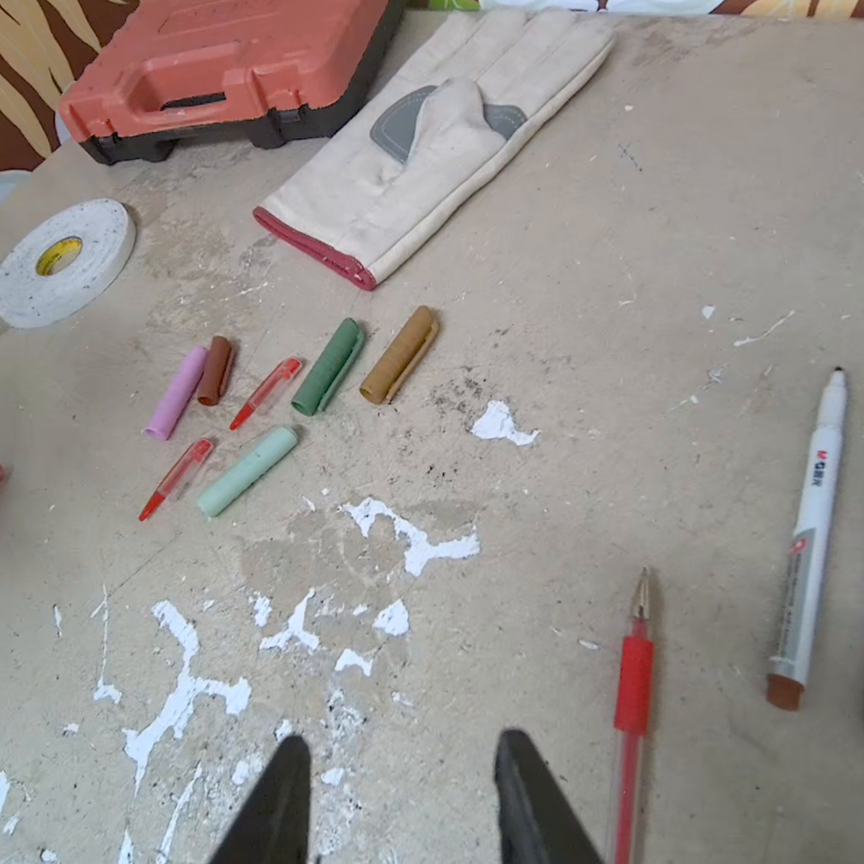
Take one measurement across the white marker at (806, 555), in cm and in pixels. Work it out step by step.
Physical size ≈ 13.0 cm
Opposite edges: (782, 708), (837, 366)
Apparent size = √((837 − 782)² + (708 − 366)²) = 346 px
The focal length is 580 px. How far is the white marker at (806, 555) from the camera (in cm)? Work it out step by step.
Distance from the camera = focal length × physical size ÷ apparent size = 580 × 13.0 ÷ 346 = 21.8 cm
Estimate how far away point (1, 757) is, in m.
0.26
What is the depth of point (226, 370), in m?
0.34
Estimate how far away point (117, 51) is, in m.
0.50
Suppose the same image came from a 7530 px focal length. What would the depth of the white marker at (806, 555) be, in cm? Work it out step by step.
Distance from the camera = focal length × physical size ÷ apparent size = 7530 × 13.0 ÷ 346 = 282.9 cm
